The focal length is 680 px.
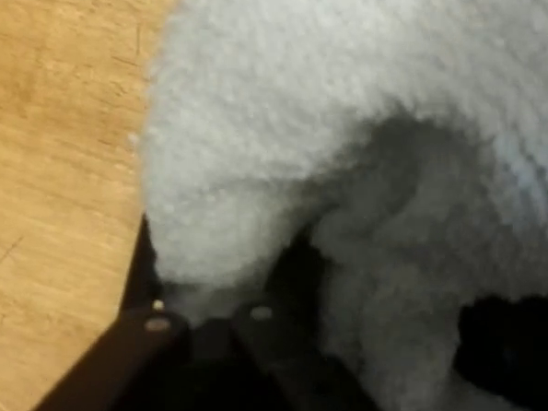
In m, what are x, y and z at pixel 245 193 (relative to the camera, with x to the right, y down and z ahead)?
(-0.005, -0.002, 0.125)

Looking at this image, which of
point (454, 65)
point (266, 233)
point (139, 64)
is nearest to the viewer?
point (454, 65)

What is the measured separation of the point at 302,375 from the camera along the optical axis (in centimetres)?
10.0

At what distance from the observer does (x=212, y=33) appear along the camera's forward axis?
0.383 ft

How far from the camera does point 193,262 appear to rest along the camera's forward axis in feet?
0.436

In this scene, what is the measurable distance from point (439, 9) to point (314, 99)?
25 mm

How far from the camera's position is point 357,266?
0.135 m

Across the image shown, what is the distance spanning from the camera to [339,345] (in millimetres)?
139

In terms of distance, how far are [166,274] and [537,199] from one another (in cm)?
7.1

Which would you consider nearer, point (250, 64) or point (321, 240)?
point (250, 64)

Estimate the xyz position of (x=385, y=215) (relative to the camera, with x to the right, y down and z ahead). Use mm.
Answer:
(21, 2, 131)

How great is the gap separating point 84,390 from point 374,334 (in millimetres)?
58

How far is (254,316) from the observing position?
0.125m

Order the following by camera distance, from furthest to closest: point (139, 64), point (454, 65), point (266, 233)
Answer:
point (139, 64)
point (266, 233)
point (454, 65)

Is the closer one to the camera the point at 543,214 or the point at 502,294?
the point at 543,214

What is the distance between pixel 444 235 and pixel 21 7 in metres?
0.205

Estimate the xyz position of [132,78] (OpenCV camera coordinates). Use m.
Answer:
(-0.057, -0.051, 0.268)

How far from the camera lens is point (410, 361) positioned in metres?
0.132

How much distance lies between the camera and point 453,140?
0.115m

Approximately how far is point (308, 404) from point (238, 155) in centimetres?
4.7

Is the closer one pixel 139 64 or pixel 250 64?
pixel 250 64

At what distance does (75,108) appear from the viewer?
0.271 m
